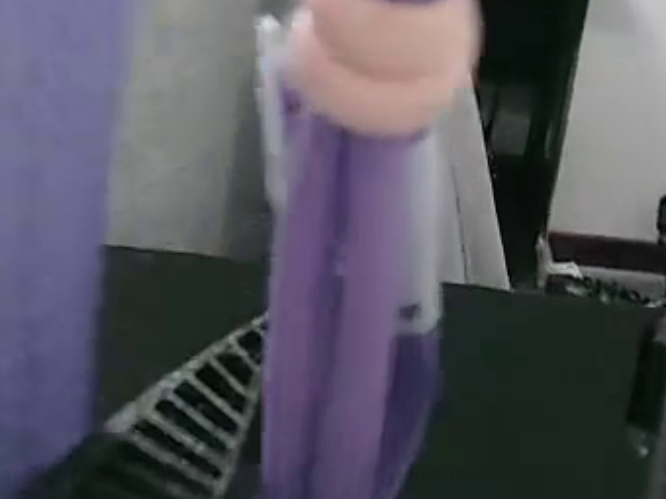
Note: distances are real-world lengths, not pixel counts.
The distance separating pixel (x=663, y=257) and pixel (x=500, y=343) is roughly 1.36 m.
Looking at pixel (x=570, y=271) and pixel (x=500, y=343), the one further back is pixel (x=570, y=271).
In this image, the depth of pixel (x=504, y=108) is roughly 1.86 m.
The image puts pixel (x=228, y=484) at a depth of 0.09 m.
The estimated depth of pixel (x=663, y=257) from the camera is 1.68 m.
